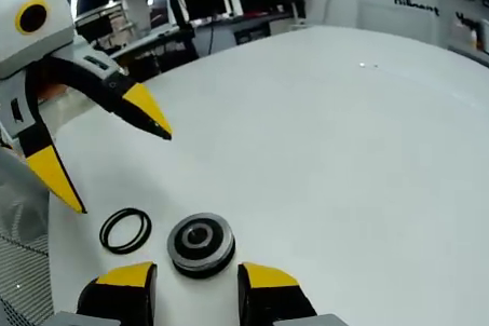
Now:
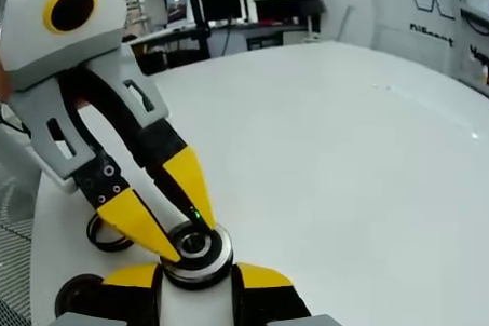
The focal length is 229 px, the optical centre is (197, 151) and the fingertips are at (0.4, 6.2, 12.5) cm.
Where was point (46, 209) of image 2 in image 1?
[59, 222]
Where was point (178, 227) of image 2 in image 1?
[183, 221]
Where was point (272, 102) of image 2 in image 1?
[262, 93]
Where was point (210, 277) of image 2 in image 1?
[214, 264]
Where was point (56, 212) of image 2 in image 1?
[69, 222]
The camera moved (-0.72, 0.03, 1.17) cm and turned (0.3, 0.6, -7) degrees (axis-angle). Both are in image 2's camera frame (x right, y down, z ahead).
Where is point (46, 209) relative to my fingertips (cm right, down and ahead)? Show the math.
Same point in image 1: (59, 222)
Lens distortion: too large to triangulate
Depth ≈ 18.8 cm
Right of the camera ≈ -15.0 cm
Down from the camera ≈ 5.9 cm
Offset = (right, down, depth) - fingertips = (-15.0, 5.9, 18.8) - (0.4, 6.2, 12.5) = (-15.4, -0.3, 6.3) cm
Would closing now pinch that exact spot? no
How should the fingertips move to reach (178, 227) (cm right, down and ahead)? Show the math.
Same point in image 1: (183, 221)
Lens distortion: small
Without the rotation = (183, 221) rotated by (-0.3, -0.6, 7) degrees = (172, 220)
Disparity in y = 220 - 227 = -7 px, too small to triangulate
Depth ≈ 13.2 cm
Right of the camera ≈ -1.1 cm
Down from the camera ≈ 4.6 cm
Offset = (right, down, depth) - fingertips = (-1.1, 4.6, 13.2) - (0.4, 6.2, 12.5) = (-1.5, -1.6, 0.7) cm
Would closing now pinch that exact spot? maybe
